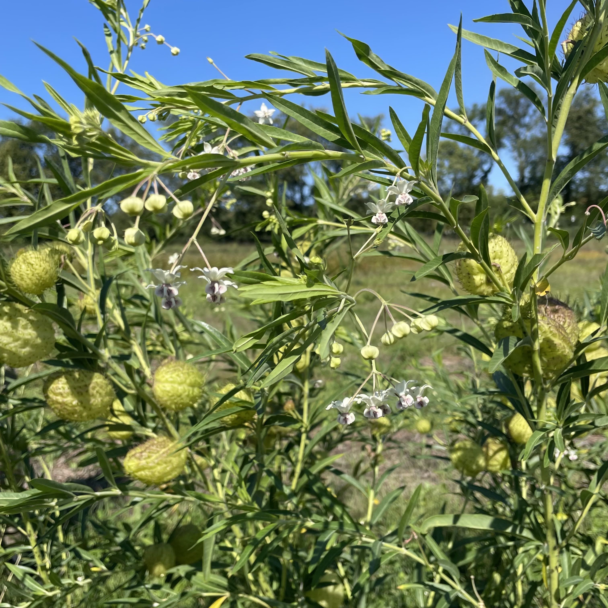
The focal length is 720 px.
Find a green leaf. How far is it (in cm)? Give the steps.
Position in the image: (76, 200)
Edge pixels: (5, 233), (152, 168)
Apparent size = √((152 − 5)² + (233 − 168)²) = 161 px
Actual size ≈ 8.9 cm
Distance = focal length × actual size ÷ apparent size = 720 × 8.9 ÷ 161 = 39.8 cm
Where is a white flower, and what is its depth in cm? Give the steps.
Position in the image: (216, 282)
Edge pixels: (210, 268), (223, 302)
Apparent size = √((223 − 210)² + (302 − 268)²) = 36 px
Actual size ≈ 2.3 cm
Distance = focal length × actual size ÷ apparent size = 720 × 2.3 ÷ 36 = 46.0 cm
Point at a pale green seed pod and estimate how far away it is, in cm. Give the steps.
Position in the image: (79, 394)
Edge pixels: (42, 390), (113, 399)
Apparent size = √((113 − 42)² + (399 − 390)²) = 72 px
Actual size ≈ 6.3 cm
Distance = focal length × actual size ÷ apparent size = 720 × 6.3 ÷ 72 = 63.0 cm
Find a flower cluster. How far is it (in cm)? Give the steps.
Position in the image: (381, 402)
Edge pixels: (326, 409), (428, 387)
Apparent size = √((428 − 326)² + (409 − 387)²) = 104 px
Actual size ≈ 7.4 cm
Distance = focal length × actual size ÷ apparent size = 720 × 7.4 ÷ 104 = 51.2 cm
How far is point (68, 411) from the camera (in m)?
0.62
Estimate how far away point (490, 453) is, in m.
0.74
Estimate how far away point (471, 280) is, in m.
0.55
